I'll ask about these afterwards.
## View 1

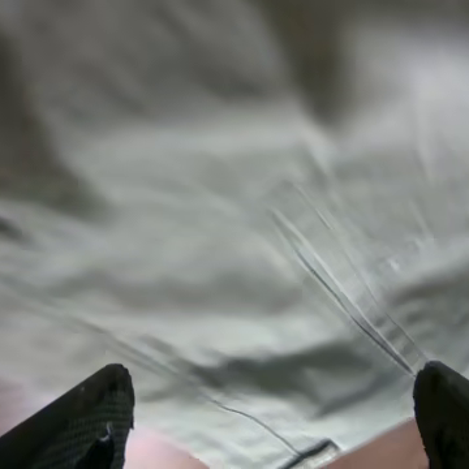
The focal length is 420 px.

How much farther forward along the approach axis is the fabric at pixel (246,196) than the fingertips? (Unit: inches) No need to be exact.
About 3 in
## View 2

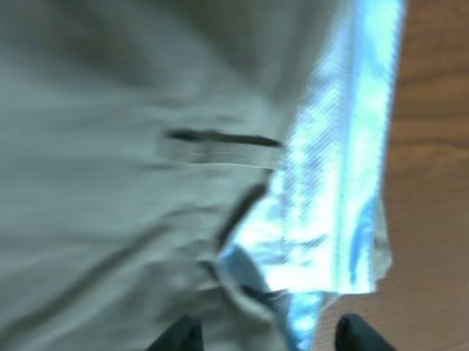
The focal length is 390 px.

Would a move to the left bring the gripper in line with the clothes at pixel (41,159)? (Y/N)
Y
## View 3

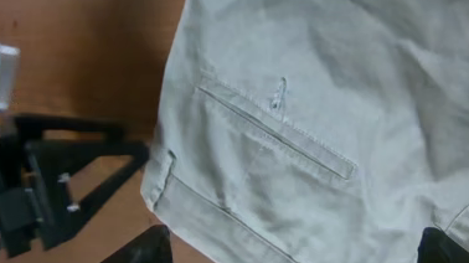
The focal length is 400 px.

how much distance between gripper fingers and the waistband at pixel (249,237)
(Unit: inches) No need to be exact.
About 9 in
